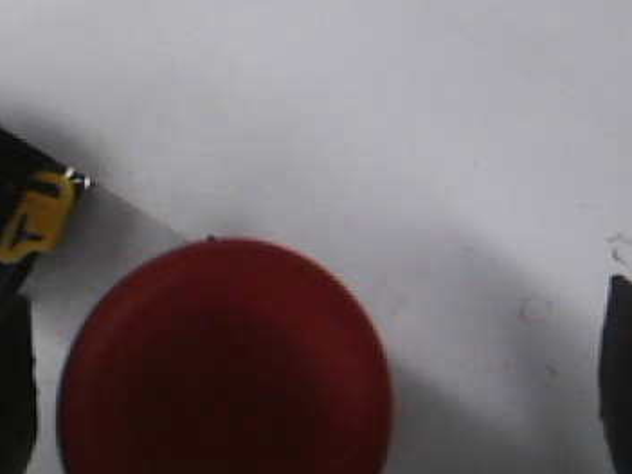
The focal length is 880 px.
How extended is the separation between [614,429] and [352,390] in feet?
0.122

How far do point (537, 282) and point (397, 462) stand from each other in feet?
0.149

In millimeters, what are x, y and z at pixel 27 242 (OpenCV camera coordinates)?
(-46, 1, 143)

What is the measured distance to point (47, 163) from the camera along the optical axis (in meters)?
0.144

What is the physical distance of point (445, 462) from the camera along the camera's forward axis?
17.8cm

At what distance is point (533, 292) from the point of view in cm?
18.2

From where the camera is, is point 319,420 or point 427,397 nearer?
point 319,420

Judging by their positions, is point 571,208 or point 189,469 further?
point 571,208

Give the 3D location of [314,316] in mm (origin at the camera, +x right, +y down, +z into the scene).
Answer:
(0, 9, 103)

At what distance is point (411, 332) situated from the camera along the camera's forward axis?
0.589ft

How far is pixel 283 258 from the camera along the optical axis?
0.344 feet

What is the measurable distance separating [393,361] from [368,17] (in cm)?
7.1

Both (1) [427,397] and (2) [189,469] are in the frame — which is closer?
(2) [189,469]

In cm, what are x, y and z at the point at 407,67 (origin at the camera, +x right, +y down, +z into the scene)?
(1.9, -3.6, 18.3)

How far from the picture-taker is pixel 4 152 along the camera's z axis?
0.142m

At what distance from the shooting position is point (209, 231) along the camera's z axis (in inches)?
7.04

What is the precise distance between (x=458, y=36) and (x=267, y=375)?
0.107 m

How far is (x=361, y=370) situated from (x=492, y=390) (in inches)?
3.28

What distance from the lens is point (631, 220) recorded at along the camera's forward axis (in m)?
0.184

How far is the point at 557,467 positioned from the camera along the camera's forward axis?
179 mm

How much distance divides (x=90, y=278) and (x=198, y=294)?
8.0 centimetres
